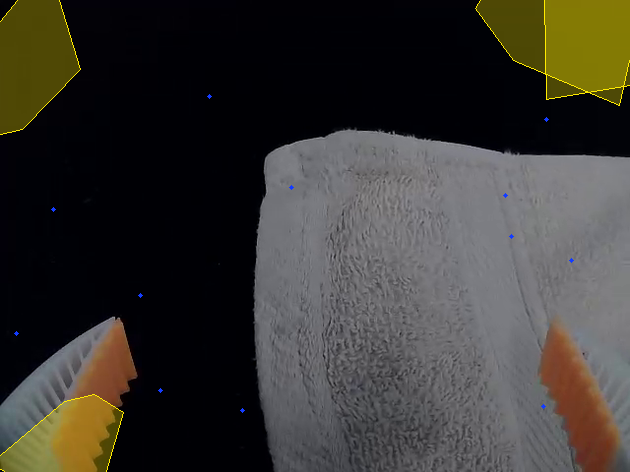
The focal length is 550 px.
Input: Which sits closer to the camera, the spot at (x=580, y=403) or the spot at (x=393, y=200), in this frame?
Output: The spot at (x=580, y=403).
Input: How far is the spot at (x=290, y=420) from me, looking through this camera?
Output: 124mm.
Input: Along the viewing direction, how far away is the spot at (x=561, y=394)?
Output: 111mm.
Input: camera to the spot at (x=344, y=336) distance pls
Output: 138mm.
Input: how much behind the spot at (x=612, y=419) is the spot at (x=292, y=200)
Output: 65mm.
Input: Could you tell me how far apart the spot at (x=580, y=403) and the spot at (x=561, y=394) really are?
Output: 11mm.
